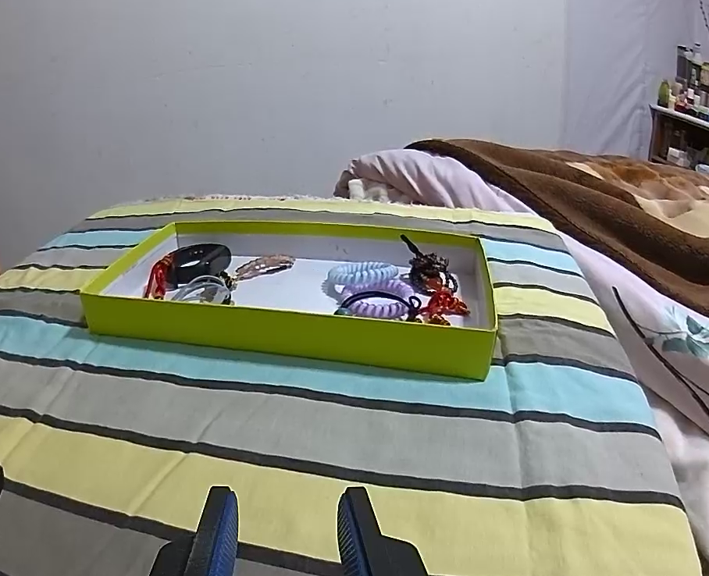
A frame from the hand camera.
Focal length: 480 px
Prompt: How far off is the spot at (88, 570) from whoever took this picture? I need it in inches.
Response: 5.8 inches

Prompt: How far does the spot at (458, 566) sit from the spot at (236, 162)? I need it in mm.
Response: 1385 millimetres

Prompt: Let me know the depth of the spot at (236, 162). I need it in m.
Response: 1.398 metres

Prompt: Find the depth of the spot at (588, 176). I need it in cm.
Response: 75.6 centimetres

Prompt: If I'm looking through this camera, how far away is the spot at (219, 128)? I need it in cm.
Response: 133.7 centimetres

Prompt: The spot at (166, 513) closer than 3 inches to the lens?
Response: no

